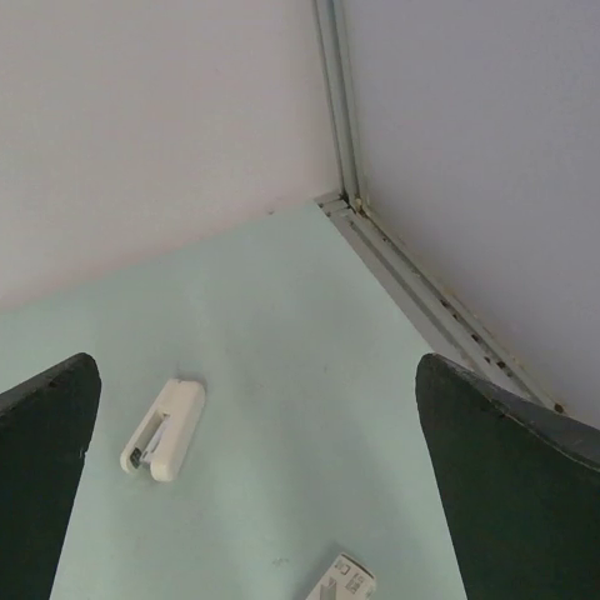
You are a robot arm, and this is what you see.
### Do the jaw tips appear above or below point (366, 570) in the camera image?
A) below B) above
B

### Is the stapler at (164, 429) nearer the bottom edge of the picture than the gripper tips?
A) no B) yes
B

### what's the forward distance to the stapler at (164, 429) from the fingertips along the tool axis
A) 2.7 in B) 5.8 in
B

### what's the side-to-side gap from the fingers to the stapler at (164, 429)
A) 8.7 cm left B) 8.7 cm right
A

